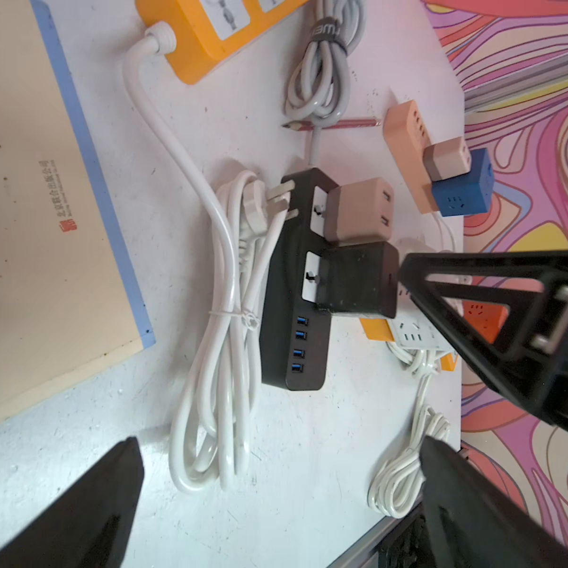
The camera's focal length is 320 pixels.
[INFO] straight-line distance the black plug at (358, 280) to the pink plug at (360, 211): 0.05 m.
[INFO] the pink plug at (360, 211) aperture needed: 0.05 m.
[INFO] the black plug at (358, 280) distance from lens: 0.22 m.
